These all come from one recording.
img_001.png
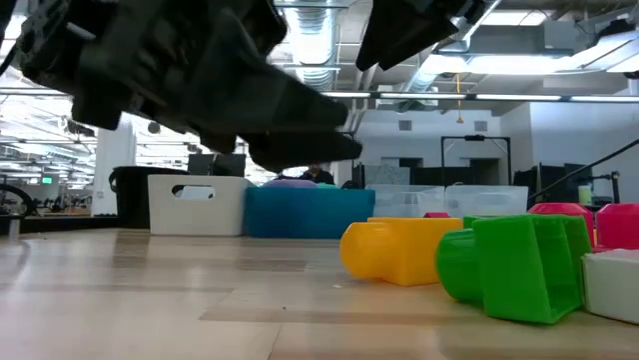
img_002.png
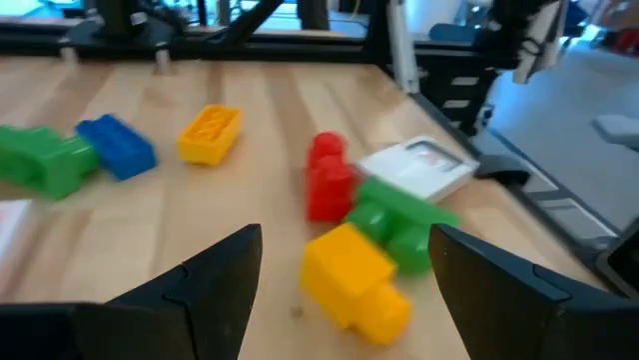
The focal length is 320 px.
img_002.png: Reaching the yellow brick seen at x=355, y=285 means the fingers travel 0.6 cm to the right, 4.3 cm down and 3.1 cm forward.
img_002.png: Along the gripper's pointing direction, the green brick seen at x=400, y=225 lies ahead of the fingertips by 8.2 cm.
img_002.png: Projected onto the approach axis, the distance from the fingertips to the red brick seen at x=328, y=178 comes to 10.2 cm.
